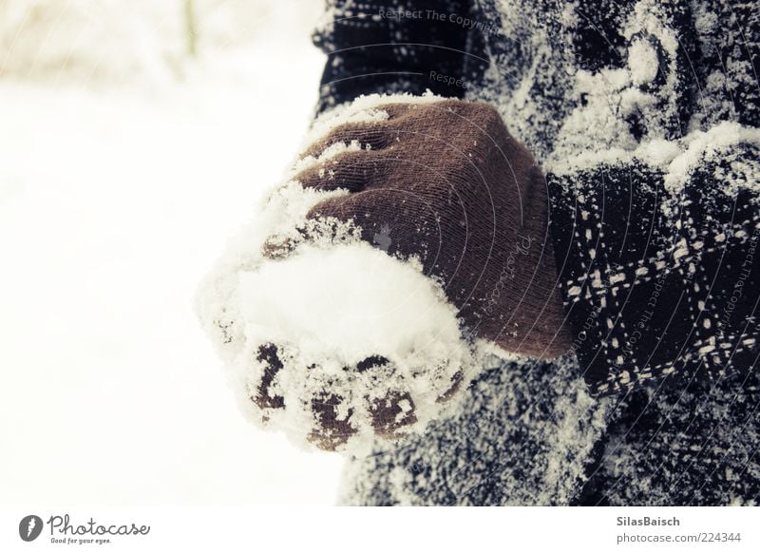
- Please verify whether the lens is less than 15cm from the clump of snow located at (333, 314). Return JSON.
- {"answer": false}
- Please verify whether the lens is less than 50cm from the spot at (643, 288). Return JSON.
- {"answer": true}
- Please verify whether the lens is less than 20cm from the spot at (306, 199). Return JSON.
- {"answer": false}
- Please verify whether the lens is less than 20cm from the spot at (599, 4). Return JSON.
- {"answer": false}
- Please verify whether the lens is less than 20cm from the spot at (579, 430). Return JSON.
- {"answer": false}
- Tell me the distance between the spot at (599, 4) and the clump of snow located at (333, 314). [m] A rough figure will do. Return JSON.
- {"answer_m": 0.20}
